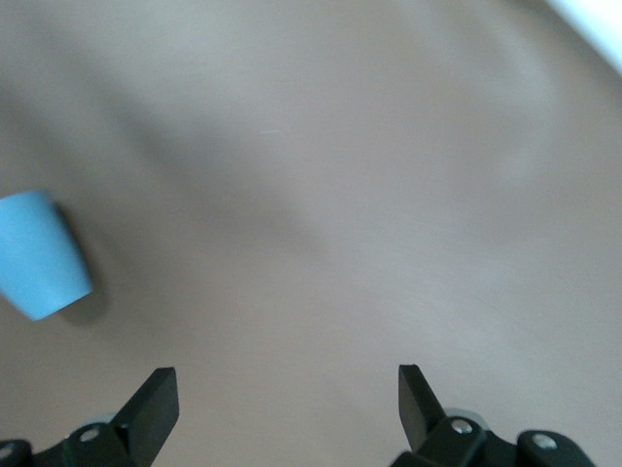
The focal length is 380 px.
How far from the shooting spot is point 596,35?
1.173ft

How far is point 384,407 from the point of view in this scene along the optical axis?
15.35 inches

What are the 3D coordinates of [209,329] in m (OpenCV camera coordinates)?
(-0.108, 0.097, 0.388)

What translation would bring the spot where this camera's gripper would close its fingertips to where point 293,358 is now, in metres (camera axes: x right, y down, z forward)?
(-0.009, 0.068, 0.225)

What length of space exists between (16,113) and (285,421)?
1.371 feet

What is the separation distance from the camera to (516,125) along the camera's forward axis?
36.5 centimetres

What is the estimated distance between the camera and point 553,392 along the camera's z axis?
0.38 m

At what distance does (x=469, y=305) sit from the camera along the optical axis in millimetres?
379

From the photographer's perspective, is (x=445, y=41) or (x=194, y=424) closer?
(x=445, y=41)

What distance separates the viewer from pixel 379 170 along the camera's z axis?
1.219 feet

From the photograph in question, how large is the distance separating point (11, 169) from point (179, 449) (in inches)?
13.34

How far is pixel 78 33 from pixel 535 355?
560 millimetres

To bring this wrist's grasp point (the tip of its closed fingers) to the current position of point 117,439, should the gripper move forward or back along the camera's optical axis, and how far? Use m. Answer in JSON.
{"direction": "back", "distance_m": 0.060}

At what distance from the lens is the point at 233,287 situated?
1.261 feet

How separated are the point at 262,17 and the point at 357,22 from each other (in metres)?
0.09

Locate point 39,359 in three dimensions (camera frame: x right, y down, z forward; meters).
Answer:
(-0.291, 0.132, 0.396)

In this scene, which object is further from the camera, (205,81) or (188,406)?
(188,406)

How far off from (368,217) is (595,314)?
9.85 inches

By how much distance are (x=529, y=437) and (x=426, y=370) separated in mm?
305

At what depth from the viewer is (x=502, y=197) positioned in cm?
37.1

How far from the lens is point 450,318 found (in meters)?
0.38

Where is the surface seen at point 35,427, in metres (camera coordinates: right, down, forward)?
(-0.299, 0.207, 0.402)

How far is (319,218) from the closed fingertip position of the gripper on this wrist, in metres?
0.23

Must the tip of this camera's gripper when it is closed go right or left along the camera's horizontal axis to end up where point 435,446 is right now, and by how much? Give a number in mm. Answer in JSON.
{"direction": "right", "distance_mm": 42}

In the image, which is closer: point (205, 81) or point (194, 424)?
point (205, 81)
